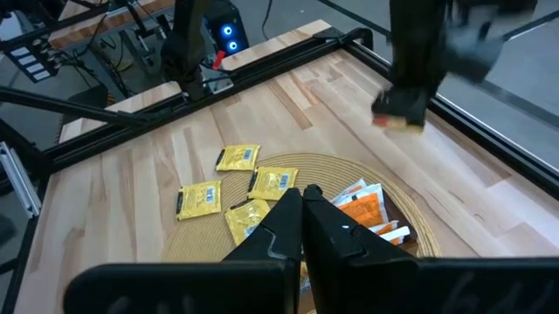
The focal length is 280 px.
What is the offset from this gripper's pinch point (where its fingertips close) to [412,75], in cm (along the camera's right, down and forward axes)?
(15.6, -11.7, 24.1)

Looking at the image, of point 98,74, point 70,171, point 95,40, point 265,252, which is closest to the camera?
point 265,252

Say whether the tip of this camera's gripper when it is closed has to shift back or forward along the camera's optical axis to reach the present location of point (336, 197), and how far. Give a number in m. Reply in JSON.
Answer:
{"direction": "forward", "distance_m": 0.221}

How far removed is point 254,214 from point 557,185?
1.272ft

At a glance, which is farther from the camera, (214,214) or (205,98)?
(205,98)

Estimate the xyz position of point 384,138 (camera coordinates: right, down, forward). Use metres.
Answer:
(0.178, -0.027, 0.474)

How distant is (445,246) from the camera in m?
0.340

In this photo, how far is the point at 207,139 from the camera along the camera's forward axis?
22.62 inches

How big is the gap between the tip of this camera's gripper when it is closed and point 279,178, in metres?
0.348

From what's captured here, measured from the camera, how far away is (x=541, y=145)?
135.6 cm

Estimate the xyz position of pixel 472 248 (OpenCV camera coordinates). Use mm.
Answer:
(230, 110, 332)

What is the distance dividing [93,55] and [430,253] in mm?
1651

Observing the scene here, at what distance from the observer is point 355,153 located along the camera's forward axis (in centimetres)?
46.5

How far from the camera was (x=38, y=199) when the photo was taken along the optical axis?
553mm

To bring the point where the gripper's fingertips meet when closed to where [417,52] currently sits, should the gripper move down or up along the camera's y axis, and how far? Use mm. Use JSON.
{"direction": "up", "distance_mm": 137}

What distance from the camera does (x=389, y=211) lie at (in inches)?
12.67

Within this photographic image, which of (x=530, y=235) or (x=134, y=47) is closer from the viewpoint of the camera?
(x=530, y=235)

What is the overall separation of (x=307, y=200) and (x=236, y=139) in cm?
47.2

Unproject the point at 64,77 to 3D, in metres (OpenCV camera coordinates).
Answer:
(-1.906, -0.693, 2.518)

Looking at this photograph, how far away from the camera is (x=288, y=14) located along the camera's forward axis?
9.779ft

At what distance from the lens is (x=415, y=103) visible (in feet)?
1.049

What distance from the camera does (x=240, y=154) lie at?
0.510 meters

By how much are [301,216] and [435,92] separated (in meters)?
0.358

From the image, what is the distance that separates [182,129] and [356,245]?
0.599m

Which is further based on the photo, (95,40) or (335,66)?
(95,40)

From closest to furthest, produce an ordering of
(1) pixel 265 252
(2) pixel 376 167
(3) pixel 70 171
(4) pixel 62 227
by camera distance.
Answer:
(1) pixel 265 252 < (2) pixel 376 167 < (4) pixel 62 227 < (3) pixel 70 171

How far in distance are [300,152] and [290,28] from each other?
100.10 inches
